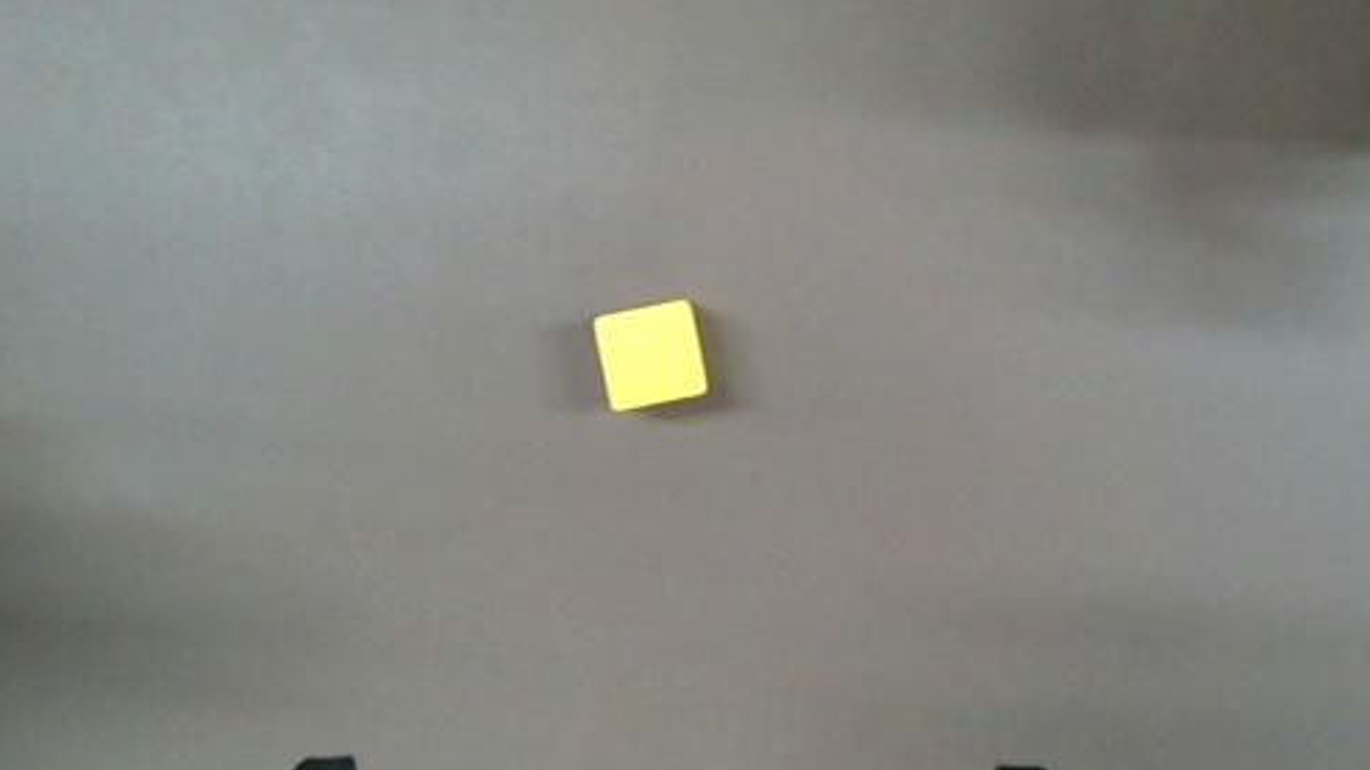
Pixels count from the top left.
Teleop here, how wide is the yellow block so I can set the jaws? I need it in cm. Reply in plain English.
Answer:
Best guess: 5.2 cm.
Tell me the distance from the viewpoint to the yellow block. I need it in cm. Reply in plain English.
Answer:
55.4 cm, roughly.
